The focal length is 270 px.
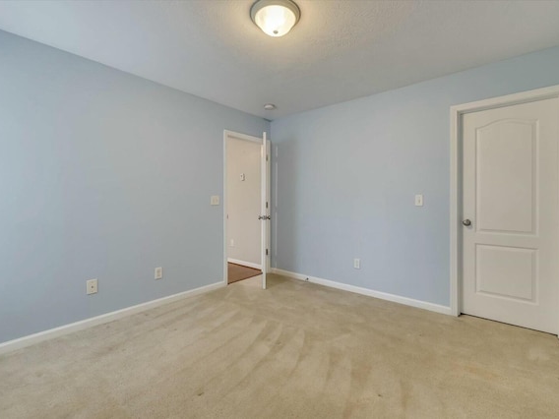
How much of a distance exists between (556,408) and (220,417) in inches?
70.5

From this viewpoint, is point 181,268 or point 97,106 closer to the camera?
point 97,106

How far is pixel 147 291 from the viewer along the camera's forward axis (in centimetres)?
287

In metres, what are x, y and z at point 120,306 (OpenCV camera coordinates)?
(-1.51, 0.93, 2.67)

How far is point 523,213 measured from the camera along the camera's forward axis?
2.31 m

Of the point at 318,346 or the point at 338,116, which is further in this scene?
the point at 338,116

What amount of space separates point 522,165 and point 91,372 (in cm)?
365

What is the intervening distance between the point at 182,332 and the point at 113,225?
1.19 m

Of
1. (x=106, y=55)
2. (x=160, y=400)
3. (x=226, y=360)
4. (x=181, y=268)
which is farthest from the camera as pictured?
(x=181, y=268)

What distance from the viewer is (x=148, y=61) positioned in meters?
2.45

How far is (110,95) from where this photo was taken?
259cm

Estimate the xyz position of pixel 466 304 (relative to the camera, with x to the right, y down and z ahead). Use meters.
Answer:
(1.82, 0.92, 2.61)

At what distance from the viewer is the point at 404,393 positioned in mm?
1579

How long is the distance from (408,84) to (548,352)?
8.46ft

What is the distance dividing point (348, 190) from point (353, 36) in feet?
5.69

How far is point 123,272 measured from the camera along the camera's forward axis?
2696 millimetres

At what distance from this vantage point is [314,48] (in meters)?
2.18

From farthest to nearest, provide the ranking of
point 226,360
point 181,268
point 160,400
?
point 181,268 → point 226,360 → point 160,400

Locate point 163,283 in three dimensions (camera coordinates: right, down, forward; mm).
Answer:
(-1239, 800, 3000)

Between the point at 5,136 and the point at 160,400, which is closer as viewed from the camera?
the point at 160,400

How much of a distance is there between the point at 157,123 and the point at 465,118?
3.07 meters

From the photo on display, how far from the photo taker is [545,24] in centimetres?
184

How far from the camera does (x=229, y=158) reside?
4.87 m
